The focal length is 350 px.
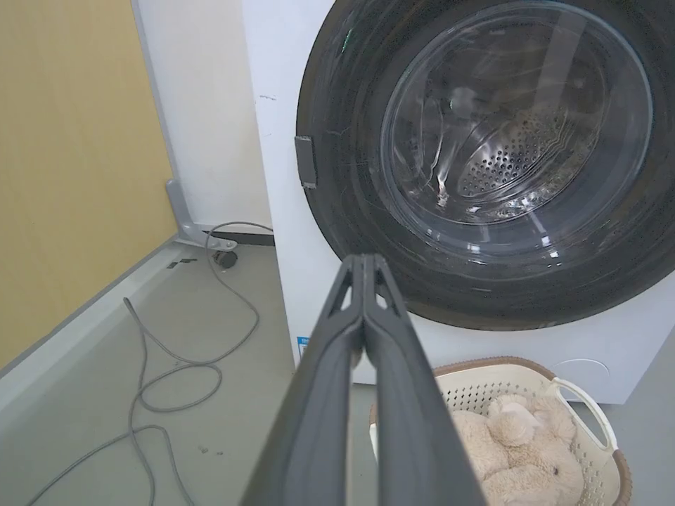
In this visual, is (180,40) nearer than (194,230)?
Yes

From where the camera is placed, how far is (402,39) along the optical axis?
34.2cm

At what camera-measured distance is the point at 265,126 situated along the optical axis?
0.429m

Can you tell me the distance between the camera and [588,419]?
0.584 m

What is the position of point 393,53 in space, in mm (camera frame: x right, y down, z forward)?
(58, -212, 353)

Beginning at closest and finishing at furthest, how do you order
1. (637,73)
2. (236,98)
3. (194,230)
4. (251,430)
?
(637,73) → (251,430) → (236,98) → (194,230)

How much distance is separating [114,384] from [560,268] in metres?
0.860

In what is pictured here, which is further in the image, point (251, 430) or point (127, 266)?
point (127, 266)

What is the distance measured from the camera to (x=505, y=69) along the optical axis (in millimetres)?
374

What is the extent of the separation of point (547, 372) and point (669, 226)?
27.0 cm

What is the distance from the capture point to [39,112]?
69.6cm

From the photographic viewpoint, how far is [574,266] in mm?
416

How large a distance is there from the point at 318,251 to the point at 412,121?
224 mm

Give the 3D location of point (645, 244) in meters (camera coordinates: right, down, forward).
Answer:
(0.369, -0.009, 0.372)

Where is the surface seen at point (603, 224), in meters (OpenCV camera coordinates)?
(0.332, -0.035, 0.396)

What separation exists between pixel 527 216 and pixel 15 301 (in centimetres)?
94.2

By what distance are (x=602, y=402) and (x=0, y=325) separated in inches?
44.51

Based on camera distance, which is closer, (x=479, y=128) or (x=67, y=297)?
(x=479, y=128)

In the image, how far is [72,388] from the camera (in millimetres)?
752

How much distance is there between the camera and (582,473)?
422 millimetres

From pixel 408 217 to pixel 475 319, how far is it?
0.174 metres

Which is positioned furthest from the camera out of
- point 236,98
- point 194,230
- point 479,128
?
point 194,230

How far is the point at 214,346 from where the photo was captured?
824 mm
